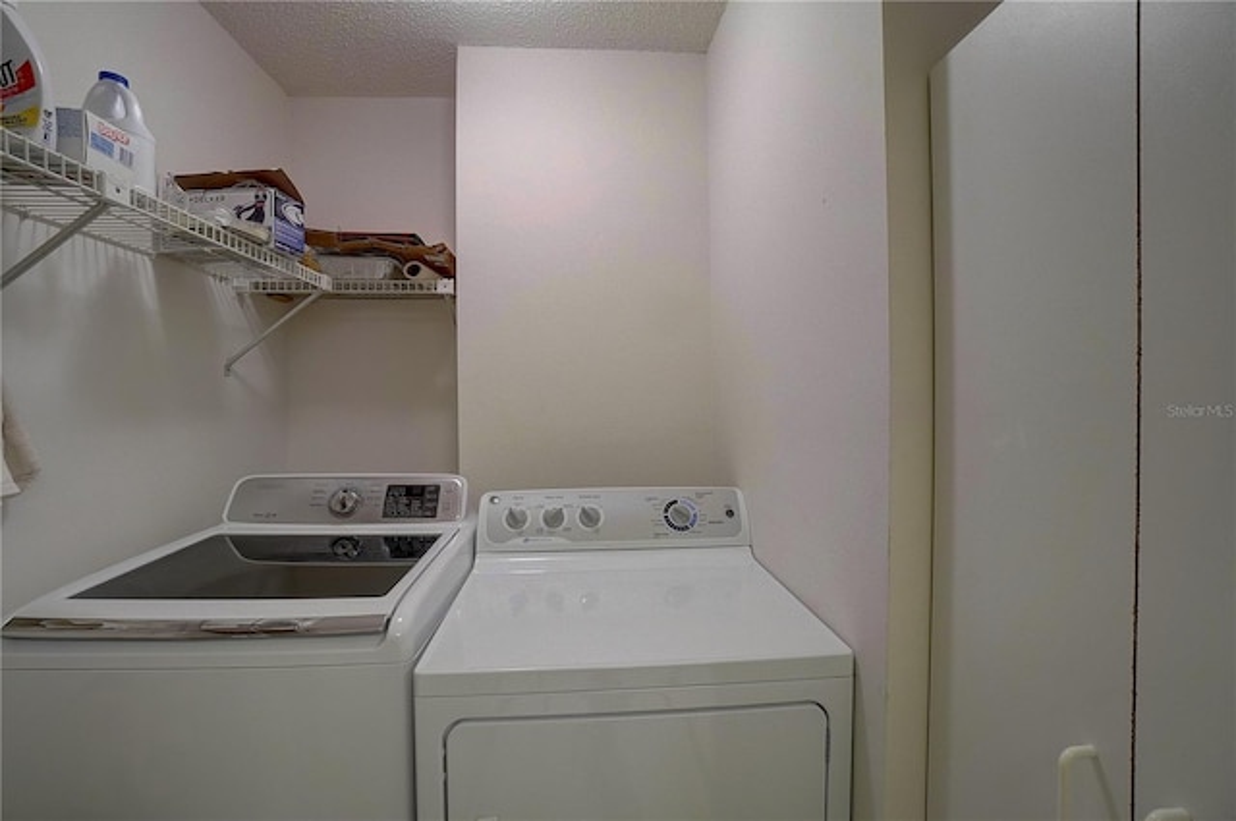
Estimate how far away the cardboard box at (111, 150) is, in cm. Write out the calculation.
Edge pixels: (56, 134), (154, 181)
Actual size ≈ 20.3 cm
Size in the image = √((154 − 56)² + (181 − 134)²) = 109 px
Focal length ≈ 470 px
Depth = focal length × actual size / size in the image = 470 × 20.3 / 109 = 87.5 cm
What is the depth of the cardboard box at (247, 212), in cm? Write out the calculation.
Edge pixels: (172, 177), (305, 230)
Actual size ≈ 38.2 cm
Size in the image = √((305 − 172)² + (230 − 177)²) = 143 px
Depth = focal length × actual size / size in the image = 470 × 38.2 / 143 = 125.6 cm
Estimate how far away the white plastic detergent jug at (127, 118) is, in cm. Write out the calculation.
Edge pixels: (90, 88), (157, 189)
Actual size ≈ 25.5 cm
Size in the image = √((157 − 90)² + (189 − 88)²) = 121 px
Depth = focal length × actual size / size in the image = 470 × 25.5 / 121 = 99.0 cm
